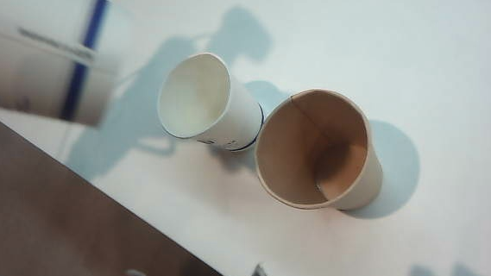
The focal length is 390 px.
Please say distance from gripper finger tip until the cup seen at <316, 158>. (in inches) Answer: 9.6
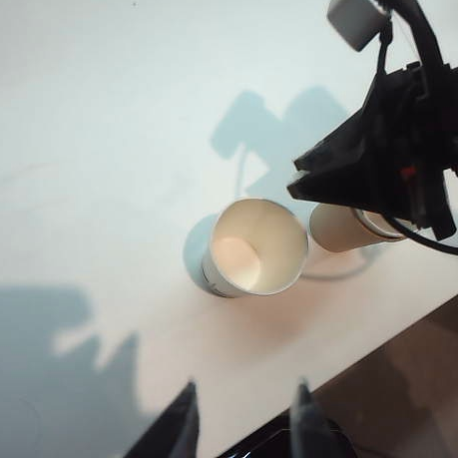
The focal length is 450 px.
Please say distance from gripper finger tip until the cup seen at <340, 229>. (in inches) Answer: 11.7
